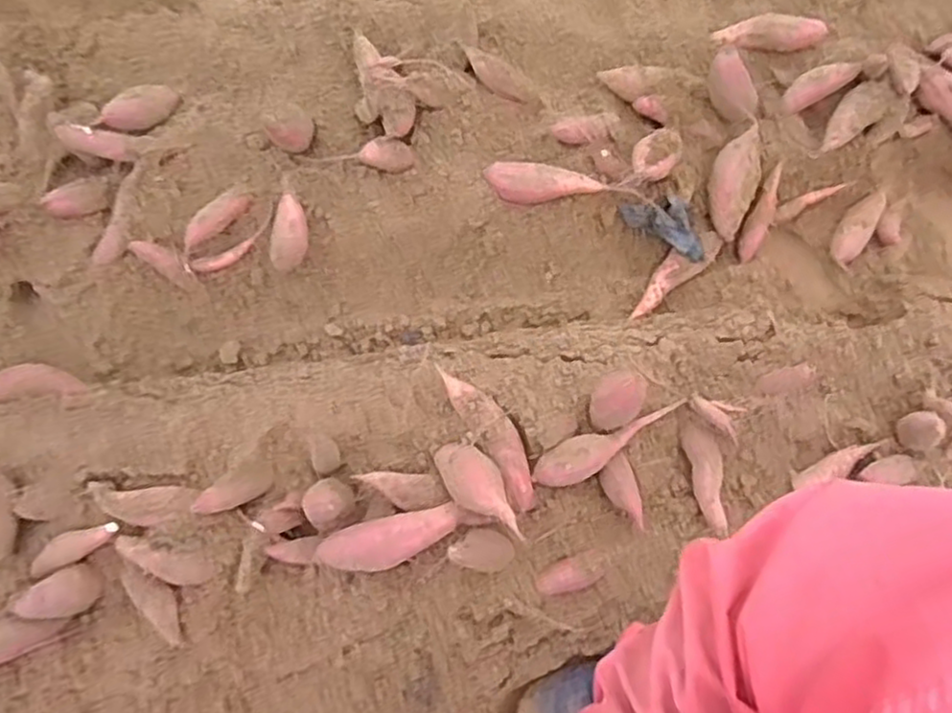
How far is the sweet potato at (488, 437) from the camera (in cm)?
120.7
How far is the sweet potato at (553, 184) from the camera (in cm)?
139.4
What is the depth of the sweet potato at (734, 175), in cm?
142.9
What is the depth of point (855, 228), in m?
1.444
